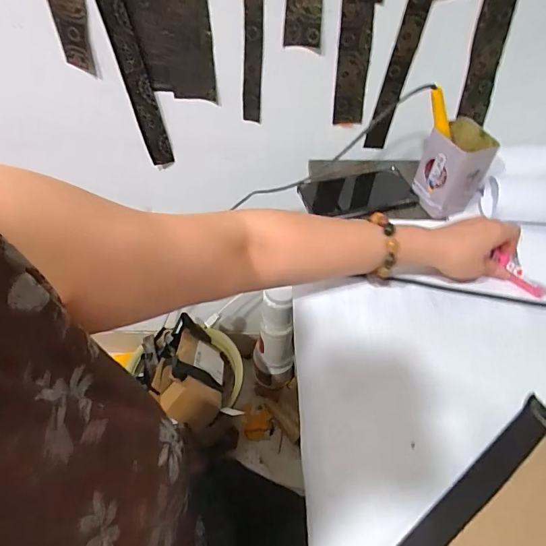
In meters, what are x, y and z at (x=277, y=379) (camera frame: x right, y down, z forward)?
(0.012, 0.297, 1.151)

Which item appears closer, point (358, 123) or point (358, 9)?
point (358, 9)

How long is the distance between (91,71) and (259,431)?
0.91 metres

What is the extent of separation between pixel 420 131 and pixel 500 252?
0.817 ft

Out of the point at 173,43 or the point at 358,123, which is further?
the point at 358,123

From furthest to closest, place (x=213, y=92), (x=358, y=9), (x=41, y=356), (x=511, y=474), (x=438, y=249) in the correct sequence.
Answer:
(x=213, y=92)
(x=358, y=9)
(x=438, y=249)
(x=511, y=474)
(x=41, y=356)

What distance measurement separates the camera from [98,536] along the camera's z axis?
0.21 metres

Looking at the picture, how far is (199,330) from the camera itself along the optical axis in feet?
3.21

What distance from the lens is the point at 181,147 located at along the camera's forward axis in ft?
2.25

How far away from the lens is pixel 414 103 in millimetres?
608

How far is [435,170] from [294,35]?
25.7 centimetres

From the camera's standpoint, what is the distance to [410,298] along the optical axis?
0.51 m

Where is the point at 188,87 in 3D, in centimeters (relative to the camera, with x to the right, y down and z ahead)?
(-12.3, -26.8, 60.0)

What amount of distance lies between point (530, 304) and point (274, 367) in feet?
2.26

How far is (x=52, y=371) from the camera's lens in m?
0.20

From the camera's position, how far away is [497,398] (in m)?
0.44

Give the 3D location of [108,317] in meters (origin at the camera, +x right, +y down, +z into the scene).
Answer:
(-0.116, 0.031, 0.290)

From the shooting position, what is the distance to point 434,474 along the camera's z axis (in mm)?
393

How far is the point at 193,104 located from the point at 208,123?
1.42 inches

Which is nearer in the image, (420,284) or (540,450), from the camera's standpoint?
(540,450)

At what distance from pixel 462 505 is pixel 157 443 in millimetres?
284

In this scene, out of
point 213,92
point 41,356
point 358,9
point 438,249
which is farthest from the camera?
point 213,92

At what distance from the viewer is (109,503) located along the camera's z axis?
0.22 metres
